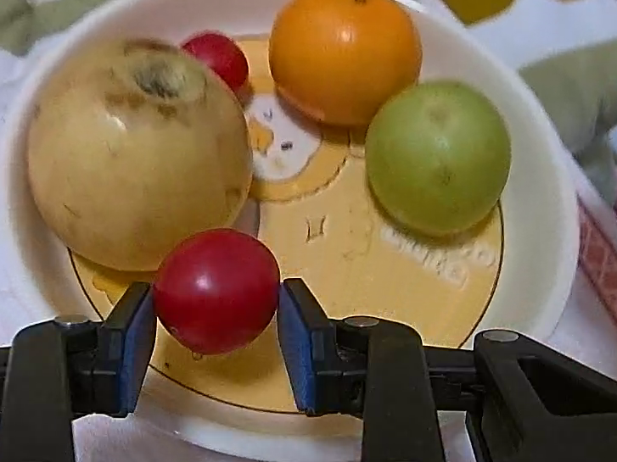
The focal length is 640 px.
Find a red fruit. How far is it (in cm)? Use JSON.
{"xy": [216, 291], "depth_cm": 14.3}
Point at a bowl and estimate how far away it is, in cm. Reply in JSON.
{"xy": [508, 272], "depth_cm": 20.4}
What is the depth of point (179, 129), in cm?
17.3
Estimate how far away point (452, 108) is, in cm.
19.6
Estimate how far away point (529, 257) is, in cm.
19.9
